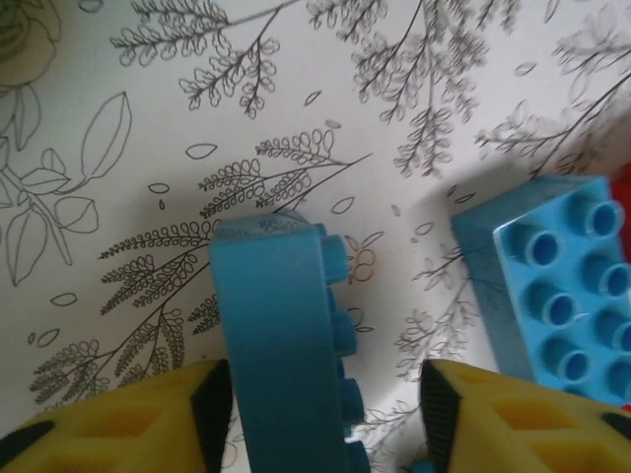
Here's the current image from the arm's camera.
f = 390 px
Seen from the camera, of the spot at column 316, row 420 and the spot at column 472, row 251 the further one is the spot at column 472, row 251.
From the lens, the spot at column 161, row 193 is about 3.5 in away.
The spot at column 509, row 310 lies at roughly 3.7 in from the camera.
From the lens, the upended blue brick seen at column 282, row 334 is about 2.7 in away.
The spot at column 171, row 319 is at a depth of 3.8 in.
